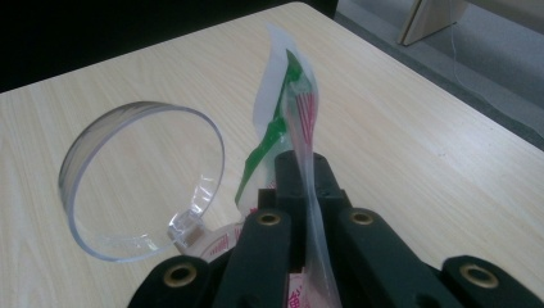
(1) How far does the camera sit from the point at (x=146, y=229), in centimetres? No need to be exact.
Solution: 27 cm
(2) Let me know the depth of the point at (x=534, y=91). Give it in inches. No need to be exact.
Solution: 53 in
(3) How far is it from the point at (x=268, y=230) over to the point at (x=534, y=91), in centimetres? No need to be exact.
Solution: 183 cm
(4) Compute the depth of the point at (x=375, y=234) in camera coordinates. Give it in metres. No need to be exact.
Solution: 0.06 m
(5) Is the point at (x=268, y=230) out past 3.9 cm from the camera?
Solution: yep
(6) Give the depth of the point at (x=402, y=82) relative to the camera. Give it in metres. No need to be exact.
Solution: 0.41 m
